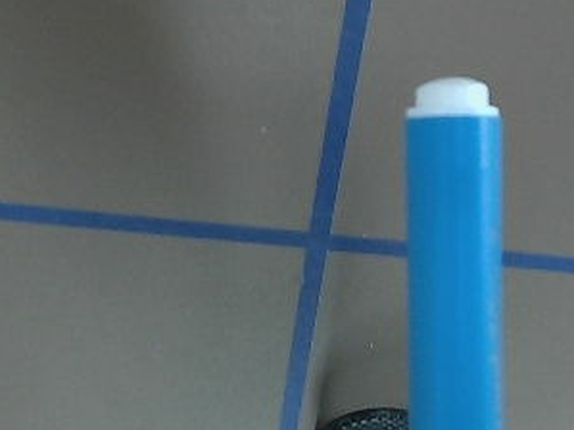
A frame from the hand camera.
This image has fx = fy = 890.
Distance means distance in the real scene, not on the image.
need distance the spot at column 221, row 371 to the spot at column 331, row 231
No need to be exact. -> about 11 centimetres
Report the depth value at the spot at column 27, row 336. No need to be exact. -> about 46 centimetres
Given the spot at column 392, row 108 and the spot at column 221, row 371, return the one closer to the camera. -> the spot at column 392, row 108
